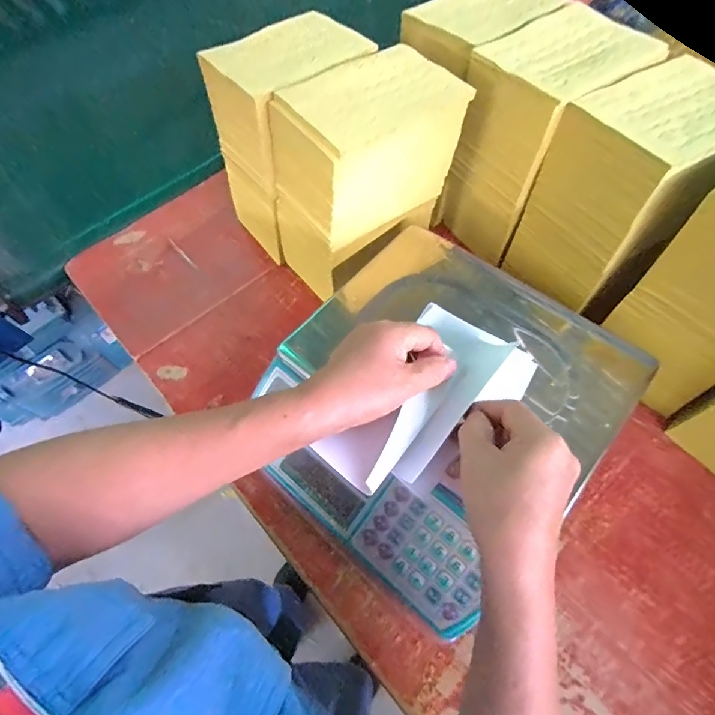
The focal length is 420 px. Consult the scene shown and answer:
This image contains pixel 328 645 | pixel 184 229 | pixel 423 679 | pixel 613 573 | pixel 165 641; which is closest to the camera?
pixel 165 641

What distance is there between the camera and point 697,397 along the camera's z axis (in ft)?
1.402

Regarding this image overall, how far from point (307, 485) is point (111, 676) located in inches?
9.44

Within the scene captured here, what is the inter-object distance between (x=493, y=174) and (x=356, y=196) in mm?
180

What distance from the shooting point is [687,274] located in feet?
1.283

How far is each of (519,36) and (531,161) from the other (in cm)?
13.3

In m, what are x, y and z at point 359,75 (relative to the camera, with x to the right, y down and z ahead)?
(0.002, -0.292, 0.449)

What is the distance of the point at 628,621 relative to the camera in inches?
15.12

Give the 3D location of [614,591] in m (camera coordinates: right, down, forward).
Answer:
(0.244, 0.222, 0.396)

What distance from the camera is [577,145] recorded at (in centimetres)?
41.0

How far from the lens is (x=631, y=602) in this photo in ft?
1.282

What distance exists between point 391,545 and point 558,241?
0.372 metres

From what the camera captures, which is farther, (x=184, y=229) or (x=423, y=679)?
(x=184, y=229)

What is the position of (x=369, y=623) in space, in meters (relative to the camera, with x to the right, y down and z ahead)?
(0.011, 0.251, 0.393)

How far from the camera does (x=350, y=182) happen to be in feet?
1.379

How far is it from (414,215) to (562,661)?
48.6 centimetres

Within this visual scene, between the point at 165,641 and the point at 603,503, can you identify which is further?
the point at 603,503

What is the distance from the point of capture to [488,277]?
0.460 m

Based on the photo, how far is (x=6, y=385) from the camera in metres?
1.095

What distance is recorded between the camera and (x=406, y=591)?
0.371m

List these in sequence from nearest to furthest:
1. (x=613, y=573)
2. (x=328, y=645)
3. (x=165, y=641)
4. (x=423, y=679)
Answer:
(x=165, y=641) → (x=423, y=679) → (x=613, y=573) → (x=328, y=645)

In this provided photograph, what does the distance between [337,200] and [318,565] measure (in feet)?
1.199
